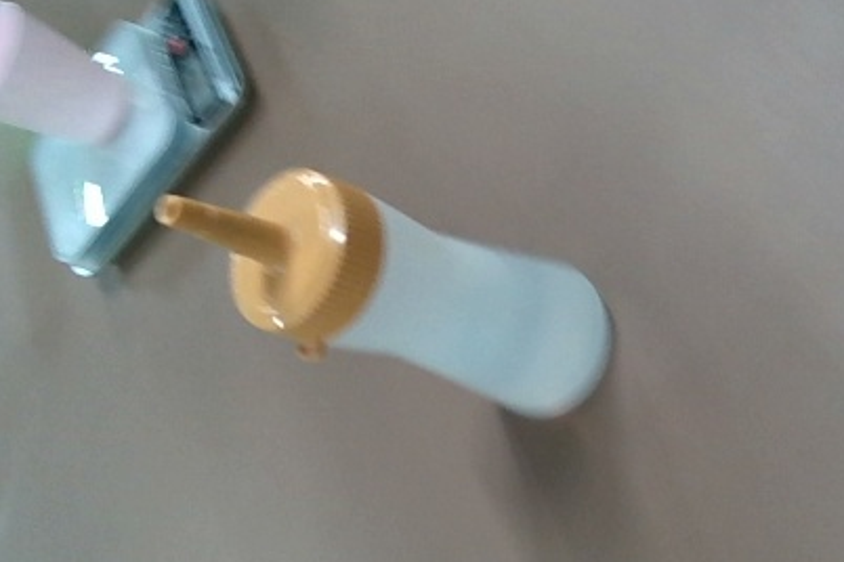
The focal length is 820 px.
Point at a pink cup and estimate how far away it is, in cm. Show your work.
Position in the image: (19, 74)
Opposite edges: (28, 128), (56, 31)
Size in pixels = √((56 - 28)² + (128 - 31)²) = 101 px
Real size ≈ 6.6 cm
Distance from the camera = focal length · real size / size in pixels = 820 · 6.6 / 101 = 53.6 cm
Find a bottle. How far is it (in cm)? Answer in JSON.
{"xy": [336, 271], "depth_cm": 23.9}
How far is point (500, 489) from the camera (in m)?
0.381
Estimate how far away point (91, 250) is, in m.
0.575
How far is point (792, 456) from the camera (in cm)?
31.1
